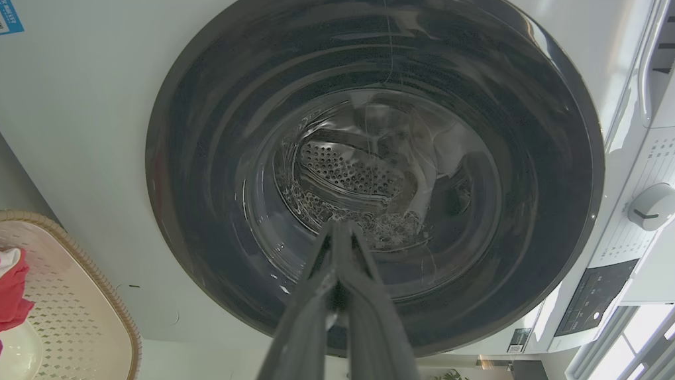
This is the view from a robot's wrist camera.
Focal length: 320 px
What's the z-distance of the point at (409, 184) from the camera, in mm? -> 405mm or so.
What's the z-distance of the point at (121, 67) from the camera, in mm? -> 331mm or so.
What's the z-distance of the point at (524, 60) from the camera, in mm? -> 264mm or so.
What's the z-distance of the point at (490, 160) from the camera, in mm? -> 335mm or so.
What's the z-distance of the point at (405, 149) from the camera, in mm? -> 381mm or so.
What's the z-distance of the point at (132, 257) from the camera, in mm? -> 464mm or so.
